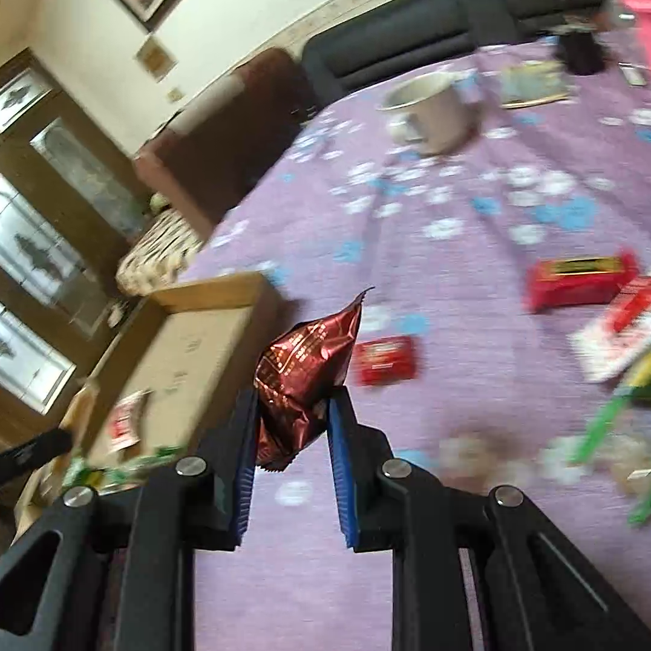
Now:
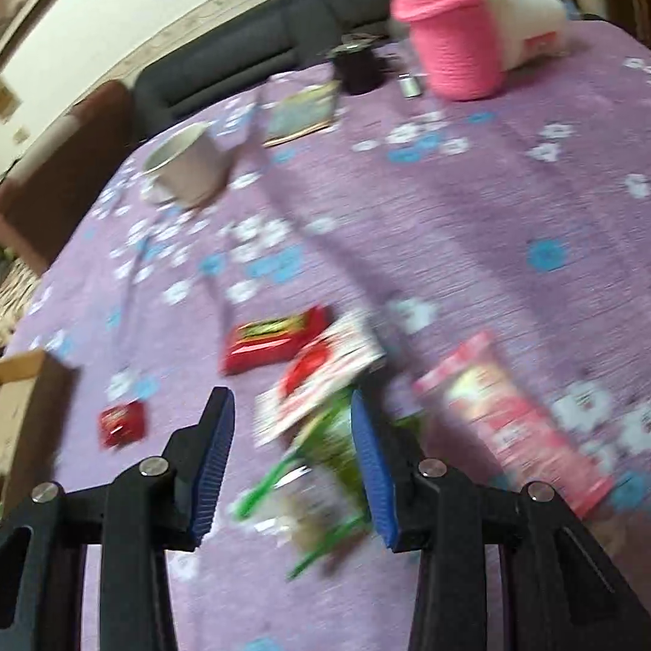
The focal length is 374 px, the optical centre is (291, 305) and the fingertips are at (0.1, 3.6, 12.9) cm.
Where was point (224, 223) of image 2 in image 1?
[488, 169]
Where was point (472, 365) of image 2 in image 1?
out of view
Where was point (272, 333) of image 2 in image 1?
[592, 270]
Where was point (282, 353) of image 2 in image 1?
[601, 292]
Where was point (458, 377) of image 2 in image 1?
out of view
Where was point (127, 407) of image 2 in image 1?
[397, 341]
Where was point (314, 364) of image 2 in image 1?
[646, 301]
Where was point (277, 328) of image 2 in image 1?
[595, 266]
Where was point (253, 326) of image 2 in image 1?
[565, 262]
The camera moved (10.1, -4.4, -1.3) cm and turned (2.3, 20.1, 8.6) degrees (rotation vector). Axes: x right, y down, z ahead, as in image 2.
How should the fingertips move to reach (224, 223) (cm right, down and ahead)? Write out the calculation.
Match in image 1: (488, 169)
Lens distortion: too large to triangulate
Estimated depth ≈ 31.2 cm
Right of the camera ≈ -5.7 cm
Down from the camera ≈ -7.0 cm
From the fingertips = (right, down, depth) − fingertips = (-5.7, -7.0, 31.2) − (0.1, 3.6, 12.9) = (-5.8, -10.6, 18.3) cm
Between the fingers? no
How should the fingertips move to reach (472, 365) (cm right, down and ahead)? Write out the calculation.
Match in image 1: out of view, so can't triangulate
Estimated depth ≈ 14.1 cm
Right of the camera ≈ 7.6 cm
Down from the camera ≈ 2.5 cm
From the fingertips = (right, down, depth) − fingertips = (7.6, 2.5, 14.1) − (0.1, 3.6, 12.9) = (7.5, -1.1, 1.2) cm
Between the fingers? no
